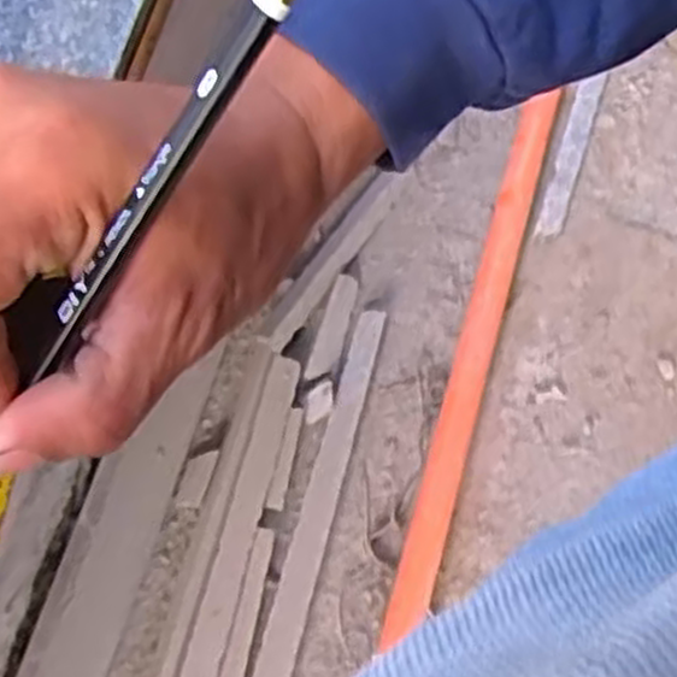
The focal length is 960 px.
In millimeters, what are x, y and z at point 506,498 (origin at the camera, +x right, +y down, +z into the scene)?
(95, 90, 532)

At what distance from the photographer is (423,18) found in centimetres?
25.2

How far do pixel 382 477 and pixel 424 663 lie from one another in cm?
42.3

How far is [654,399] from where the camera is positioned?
1.832 ft

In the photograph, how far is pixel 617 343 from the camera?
0.57 meters

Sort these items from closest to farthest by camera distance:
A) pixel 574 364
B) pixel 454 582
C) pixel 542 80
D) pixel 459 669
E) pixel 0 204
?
pixel 459 669 < pixel 0 204 < pixel 542 80 < pixel 454 582 < pixel 574 364

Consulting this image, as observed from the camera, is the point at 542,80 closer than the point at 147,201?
No

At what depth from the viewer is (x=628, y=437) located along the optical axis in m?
0.55

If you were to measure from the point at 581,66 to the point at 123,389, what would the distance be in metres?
0.16

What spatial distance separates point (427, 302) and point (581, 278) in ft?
0.32

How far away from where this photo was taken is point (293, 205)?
248 mm

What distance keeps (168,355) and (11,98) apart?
65 mm

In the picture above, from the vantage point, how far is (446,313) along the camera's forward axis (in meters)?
0.57

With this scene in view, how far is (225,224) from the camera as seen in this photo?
22.6cm

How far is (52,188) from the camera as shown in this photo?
19.9cm

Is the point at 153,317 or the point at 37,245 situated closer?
the point at 37,245

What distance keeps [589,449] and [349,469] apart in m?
0.14

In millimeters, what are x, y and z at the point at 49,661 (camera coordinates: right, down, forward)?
(-139, 156, 453)

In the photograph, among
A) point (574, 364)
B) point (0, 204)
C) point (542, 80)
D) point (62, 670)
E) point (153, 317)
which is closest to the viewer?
point (0, 204)

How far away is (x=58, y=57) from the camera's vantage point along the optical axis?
0.30 metres

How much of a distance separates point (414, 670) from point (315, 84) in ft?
0.58

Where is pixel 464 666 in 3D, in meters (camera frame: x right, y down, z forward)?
(0.014, 0.038, 0.107)

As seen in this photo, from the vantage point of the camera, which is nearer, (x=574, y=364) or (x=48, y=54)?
(x=48, y=54)
